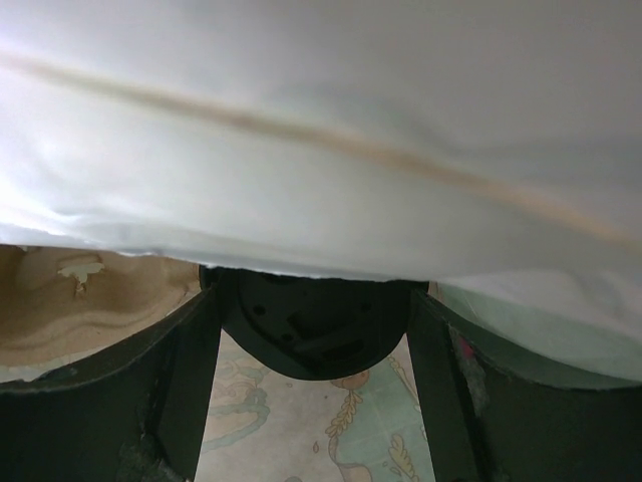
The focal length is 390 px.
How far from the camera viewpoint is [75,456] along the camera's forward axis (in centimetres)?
6.1

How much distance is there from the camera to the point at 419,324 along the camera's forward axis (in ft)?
0.418

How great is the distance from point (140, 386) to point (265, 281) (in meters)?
0.065

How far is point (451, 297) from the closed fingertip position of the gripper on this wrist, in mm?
54

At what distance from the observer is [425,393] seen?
0.122 metres

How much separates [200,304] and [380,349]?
69 millimetres

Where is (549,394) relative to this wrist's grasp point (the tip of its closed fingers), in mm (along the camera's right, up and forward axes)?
(36, -2, -92)

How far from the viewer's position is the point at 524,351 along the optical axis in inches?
3.42

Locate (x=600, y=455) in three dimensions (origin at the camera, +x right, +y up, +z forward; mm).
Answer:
(37, -28, 52)

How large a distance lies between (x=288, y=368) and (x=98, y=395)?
95mm

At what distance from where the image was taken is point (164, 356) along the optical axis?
0.299ft

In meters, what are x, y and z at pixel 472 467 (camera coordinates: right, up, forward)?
(0.034, -0.049, 0.085)

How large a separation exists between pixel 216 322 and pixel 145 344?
0.152 ft

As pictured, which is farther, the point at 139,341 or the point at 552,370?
the point at 139,341

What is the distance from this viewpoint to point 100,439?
2.55 inches

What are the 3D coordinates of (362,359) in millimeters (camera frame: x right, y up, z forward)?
(17, -45, 151)

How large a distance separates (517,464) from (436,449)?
4.6cm

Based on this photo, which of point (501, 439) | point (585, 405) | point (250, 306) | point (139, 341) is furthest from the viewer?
point (250, 306)

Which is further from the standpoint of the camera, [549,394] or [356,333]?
[356,333]

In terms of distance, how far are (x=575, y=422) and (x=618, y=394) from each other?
0.010 m

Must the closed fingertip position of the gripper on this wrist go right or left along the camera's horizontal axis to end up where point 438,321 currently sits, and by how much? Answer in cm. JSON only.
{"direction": "right", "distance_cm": 3.5}

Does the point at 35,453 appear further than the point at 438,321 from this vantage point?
No

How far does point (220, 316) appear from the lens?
0.467 feet

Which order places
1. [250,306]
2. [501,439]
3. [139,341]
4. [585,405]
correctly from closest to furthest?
[585,405]
[501,439]
[139,341]
[250,306]

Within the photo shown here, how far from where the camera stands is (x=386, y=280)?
13.6 cm

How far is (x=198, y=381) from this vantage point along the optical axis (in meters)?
0.116
